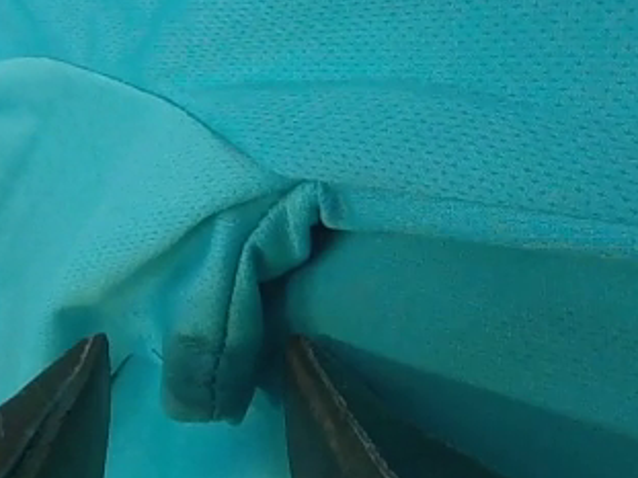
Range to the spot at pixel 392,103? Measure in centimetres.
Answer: 12.2 centimetres
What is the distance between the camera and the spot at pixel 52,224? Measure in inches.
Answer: 7.8 inches
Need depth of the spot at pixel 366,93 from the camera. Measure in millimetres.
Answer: 125 millimetres
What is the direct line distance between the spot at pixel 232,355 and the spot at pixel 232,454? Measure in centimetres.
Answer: 3.0 centimetres
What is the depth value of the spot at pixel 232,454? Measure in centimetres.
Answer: 16.5 centimetres
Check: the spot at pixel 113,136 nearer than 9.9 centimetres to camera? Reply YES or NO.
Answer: NO
